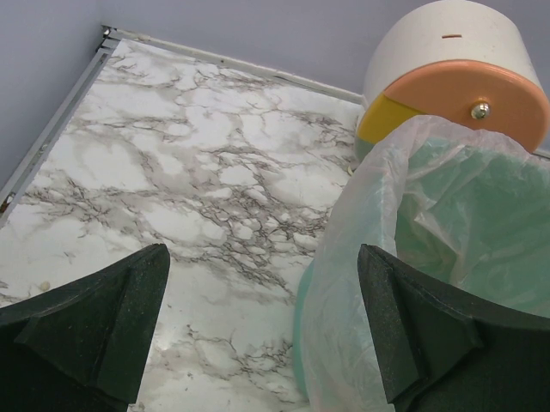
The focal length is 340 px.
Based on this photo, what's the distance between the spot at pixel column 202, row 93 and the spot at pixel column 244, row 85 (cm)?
8.4 cm
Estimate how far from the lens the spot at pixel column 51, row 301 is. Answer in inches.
3.3 in
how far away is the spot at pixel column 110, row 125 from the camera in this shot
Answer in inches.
20.2 in
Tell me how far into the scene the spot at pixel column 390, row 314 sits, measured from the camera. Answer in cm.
10.8 cm
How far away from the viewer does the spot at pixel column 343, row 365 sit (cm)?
19.7 cm
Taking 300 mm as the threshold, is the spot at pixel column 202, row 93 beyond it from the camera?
yes
